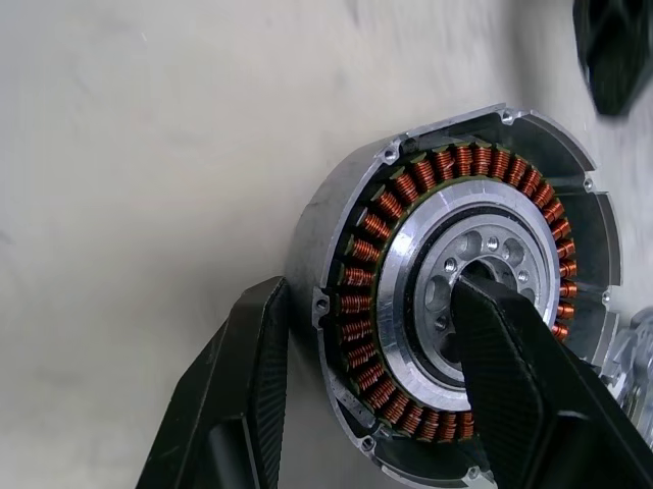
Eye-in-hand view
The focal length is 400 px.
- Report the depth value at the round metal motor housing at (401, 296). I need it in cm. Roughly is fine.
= 10
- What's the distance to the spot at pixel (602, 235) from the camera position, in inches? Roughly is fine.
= 5
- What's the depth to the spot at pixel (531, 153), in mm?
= 131
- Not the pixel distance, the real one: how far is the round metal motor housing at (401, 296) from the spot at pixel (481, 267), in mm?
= 26
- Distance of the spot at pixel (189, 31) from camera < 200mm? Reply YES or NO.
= YES
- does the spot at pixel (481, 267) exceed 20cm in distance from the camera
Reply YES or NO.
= NO
